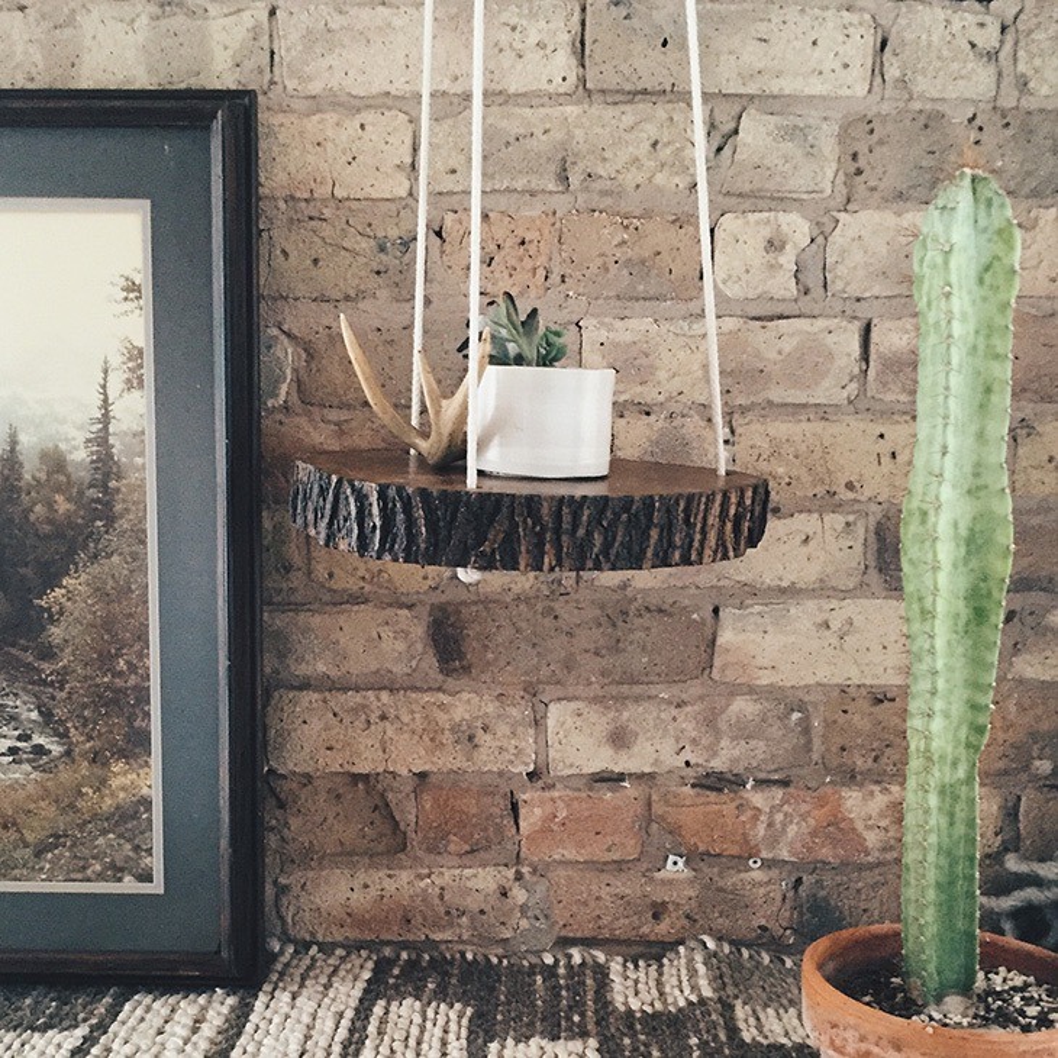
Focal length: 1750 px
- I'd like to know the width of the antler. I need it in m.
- approx. 0.104 m
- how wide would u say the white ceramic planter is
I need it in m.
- approx. 0.081 m
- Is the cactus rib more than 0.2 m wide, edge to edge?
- no
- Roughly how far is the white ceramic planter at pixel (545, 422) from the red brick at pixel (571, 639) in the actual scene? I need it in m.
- approx. 0.355 m
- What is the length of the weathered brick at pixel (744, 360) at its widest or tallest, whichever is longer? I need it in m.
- approx. 0.214 m
